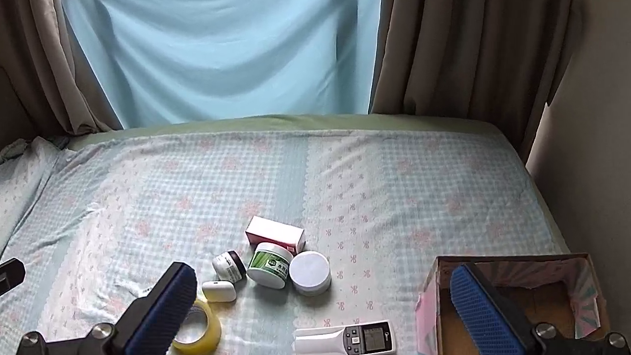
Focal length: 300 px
To move the open pink cardboard box seen at [547, 304] closer to the middle of the picture, which way would it have to go, left or right? left
If a scanner swept across the photo starting from its left edge, which would it reach first, the yellow tape roll or the white-lidded jar seen at [311, 272]? the yellow tape roll
Would pushing the white-lidded jar seen at [311, 272] toward the yellow tape roll send it rightward in this image? no
